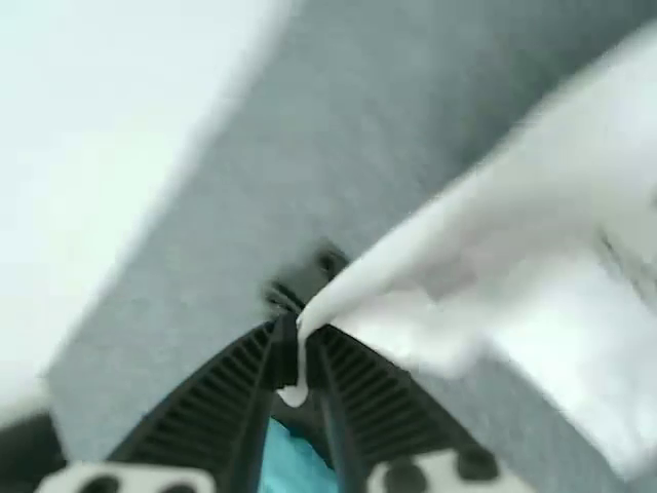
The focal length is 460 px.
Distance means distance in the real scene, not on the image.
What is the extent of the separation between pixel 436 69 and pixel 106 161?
295 millimetres

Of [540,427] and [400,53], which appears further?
[400,53]

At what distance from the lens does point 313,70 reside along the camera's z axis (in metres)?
0.368

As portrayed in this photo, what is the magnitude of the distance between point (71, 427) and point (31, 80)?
393mm

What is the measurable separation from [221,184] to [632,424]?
34.7 centimetres

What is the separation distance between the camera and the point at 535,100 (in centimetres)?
28.1

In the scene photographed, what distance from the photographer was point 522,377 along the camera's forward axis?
279mm

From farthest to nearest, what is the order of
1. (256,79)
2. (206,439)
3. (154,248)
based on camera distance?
(154,248) → (256,79) → (206,439)

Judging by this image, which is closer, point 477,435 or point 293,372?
point 293,372

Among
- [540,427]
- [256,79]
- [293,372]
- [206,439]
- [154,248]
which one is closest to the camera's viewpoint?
[206,439]

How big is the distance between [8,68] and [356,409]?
352 millimetres

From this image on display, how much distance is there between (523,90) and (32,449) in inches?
26.88

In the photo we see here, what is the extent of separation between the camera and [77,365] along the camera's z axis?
0.535 meters

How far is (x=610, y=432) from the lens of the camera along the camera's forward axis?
246 millimetres

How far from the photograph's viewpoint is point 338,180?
0.357 meters

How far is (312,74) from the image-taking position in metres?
0.369

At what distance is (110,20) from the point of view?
33.2cm

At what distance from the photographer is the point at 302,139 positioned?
0.375 m

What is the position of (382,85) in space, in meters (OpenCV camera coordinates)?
(0.040, -0.116, 0.336)

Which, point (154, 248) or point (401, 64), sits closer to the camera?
point (401, 64)

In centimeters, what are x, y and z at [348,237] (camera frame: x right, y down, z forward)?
(1.6, -0.6, 34.9)

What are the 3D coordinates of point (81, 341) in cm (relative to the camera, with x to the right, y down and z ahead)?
(-28.0, 10.9, 53.2)

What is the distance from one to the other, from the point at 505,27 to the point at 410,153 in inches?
3.76
